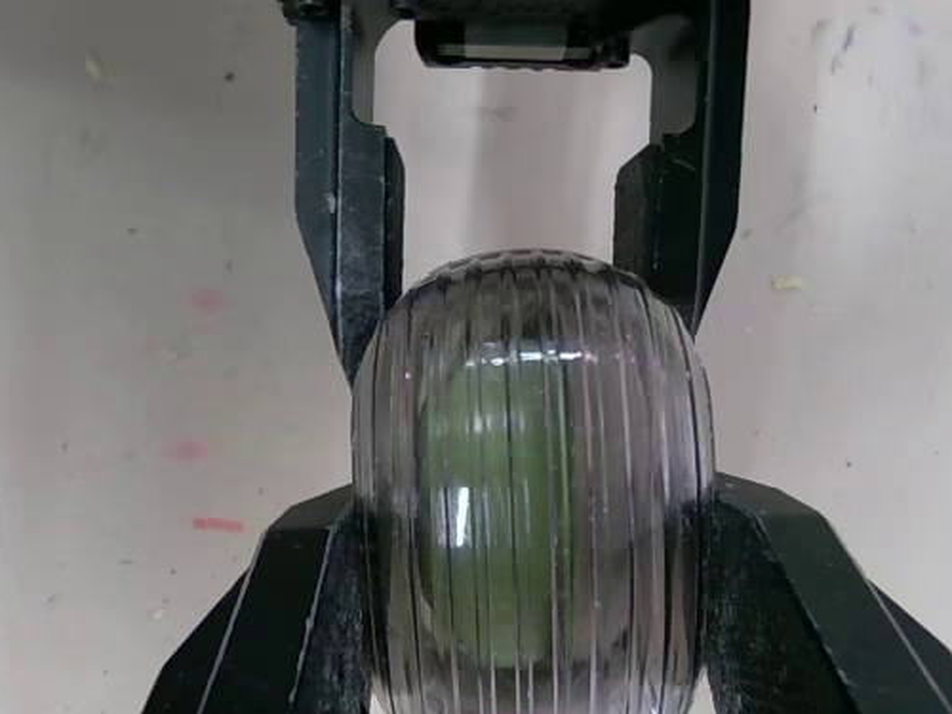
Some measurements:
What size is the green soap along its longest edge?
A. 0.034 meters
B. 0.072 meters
A
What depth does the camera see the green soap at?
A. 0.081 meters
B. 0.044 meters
A
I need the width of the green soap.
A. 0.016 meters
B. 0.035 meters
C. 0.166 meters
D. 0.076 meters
A
